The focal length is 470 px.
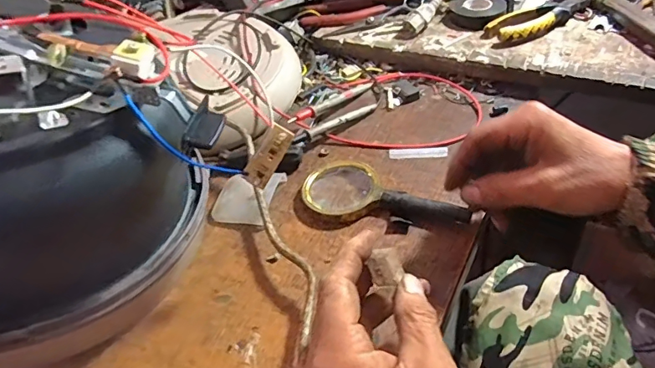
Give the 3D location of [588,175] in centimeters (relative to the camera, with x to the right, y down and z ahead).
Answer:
(17.2, -0.5, 28.6)

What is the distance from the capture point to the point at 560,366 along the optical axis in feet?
1.335

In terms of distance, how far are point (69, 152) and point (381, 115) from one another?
310 millimetres

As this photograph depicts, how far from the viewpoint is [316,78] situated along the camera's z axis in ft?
1.869

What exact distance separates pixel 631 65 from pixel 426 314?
40.0 cm

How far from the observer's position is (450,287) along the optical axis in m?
0.353

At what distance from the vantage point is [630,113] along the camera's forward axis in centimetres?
45.4

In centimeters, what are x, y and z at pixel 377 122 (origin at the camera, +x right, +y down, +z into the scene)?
(5.5, -6.6, 49.7)

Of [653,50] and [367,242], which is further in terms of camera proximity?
[653,50]

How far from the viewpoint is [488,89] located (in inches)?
20.27

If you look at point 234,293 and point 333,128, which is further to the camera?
point 333,128

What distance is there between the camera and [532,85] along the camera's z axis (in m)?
0.493

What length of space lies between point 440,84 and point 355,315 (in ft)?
1.173

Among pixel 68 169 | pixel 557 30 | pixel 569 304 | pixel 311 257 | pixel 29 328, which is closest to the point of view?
pixel 68 169

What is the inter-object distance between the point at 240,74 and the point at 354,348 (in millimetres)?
353

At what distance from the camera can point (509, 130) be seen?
1.009 feet

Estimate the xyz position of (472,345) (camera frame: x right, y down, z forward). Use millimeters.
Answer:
(146, 161, 466)

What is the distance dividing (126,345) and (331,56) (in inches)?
15.31

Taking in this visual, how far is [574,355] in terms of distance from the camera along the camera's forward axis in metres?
0.404

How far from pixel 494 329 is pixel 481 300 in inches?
1.24

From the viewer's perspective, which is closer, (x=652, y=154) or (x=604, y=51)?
(x=652, y=154)

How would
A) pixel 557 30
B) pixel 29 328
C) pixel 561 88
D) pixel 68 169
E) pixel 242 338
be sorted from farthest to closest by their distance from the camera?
1. pixel 557 30
2. pixel 561 88
3. pixel 242 338
4. pixel 29 328
5. pixel 68 169

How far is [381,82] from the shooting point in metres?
0.552
